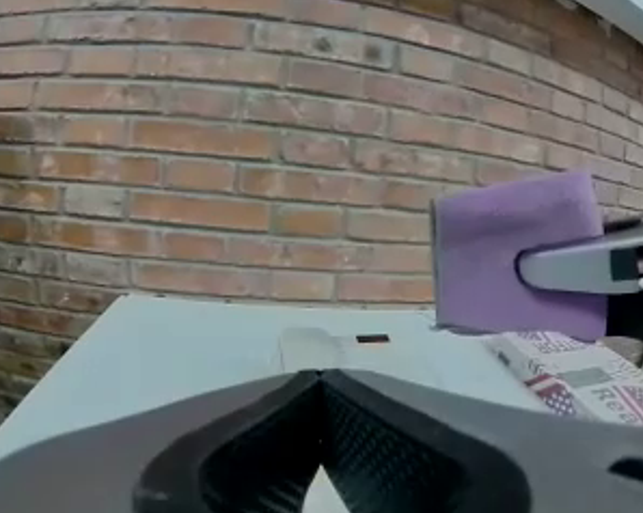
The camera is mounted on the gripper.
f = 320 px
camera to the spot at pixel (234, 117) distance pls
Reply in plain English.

The depth is 47.2 cm.

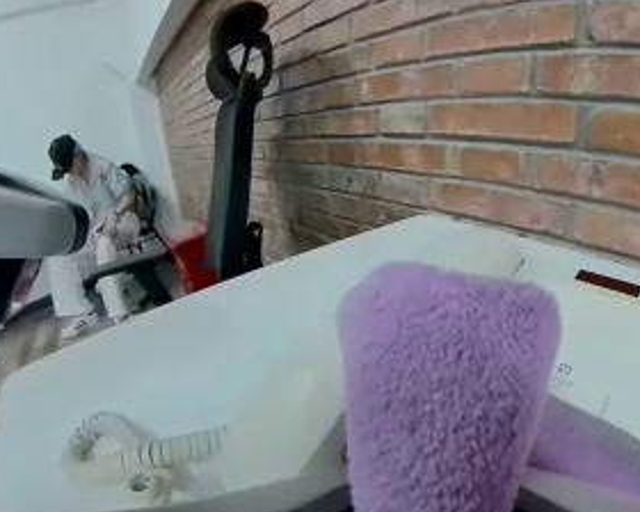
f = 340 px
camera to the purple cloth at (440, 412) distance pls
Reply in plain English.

The depth is 5.4 cm.

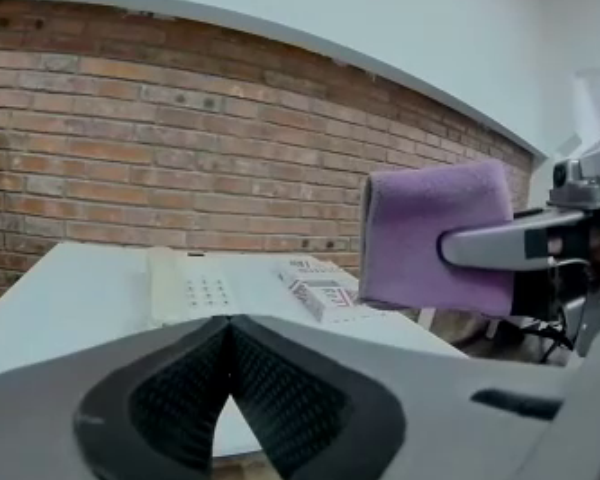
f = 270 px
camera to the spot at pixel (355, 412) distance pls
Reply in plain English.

The depth is 5.5 cm.

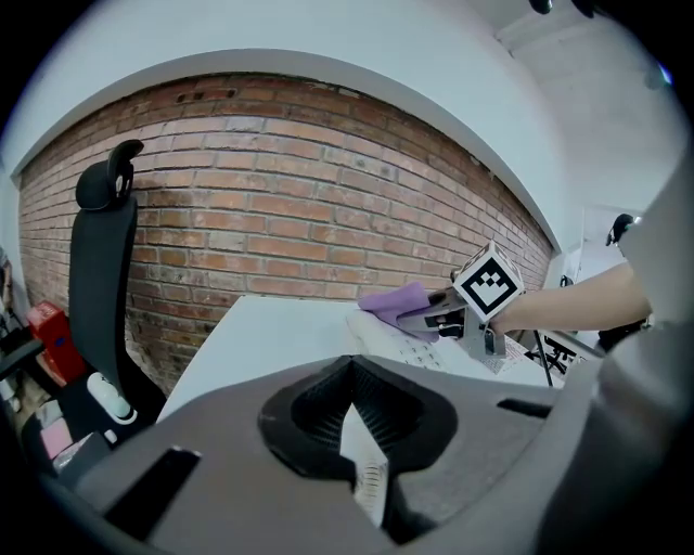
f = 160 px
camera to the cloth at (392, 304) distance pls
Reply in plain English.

The depth is 28.0 cm.

